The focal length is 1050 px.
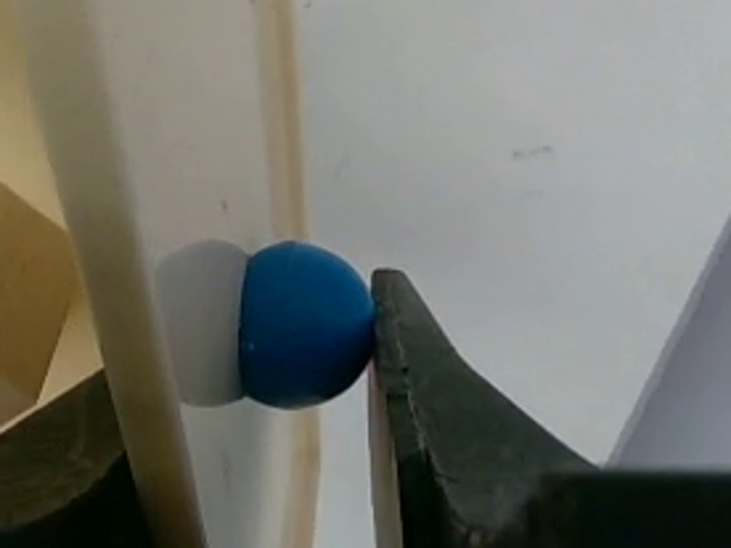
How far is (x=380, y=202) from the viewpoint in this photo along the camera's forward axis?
37.3cm

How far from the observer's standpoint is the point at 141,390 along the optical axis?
81 millimetres

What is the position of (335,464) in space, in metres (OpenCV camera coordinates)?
(-0.012, 0.071, 0.402)

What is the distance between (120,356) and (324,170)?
0.927 ft

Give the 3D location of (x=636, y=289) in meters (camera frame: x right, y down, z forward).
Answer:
(0.117, 0.006, 0.454)

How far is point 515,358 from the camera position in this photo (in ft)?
1.421

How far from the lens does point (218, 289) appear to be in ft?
0.348

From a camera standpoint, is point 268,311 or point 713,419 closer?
point 268,311

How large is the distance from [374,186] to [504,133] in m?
0.057

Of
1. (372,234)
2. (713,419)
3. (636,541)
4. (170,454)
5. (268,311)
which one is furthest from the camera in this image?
(713,419)

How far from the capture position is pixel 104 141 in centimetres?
6.5

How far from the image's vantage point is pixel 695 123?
43.7 cm

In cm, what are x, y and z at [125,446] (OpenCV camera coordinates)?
(-1.9, 1.3, 8.4)

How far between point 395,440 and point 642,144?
1.183 ft

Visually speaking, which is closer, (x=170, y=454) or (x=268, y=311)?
(x=170, y=454)

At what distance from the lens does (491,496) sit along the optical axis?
7.3cm

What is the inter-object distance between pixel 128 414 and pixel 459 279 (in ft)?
1.069

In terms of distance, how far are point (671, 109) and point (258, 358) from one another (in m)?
0.343

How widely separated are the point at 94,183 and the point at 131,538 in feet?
0.102

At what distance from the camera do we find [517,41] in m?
0.377

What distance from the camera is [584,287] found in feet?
1.437

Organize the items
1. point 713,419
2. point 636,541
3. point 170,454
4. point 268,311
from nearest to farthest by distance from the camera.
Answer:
point 636,541, point 170,454, point 268,311, point 713,419
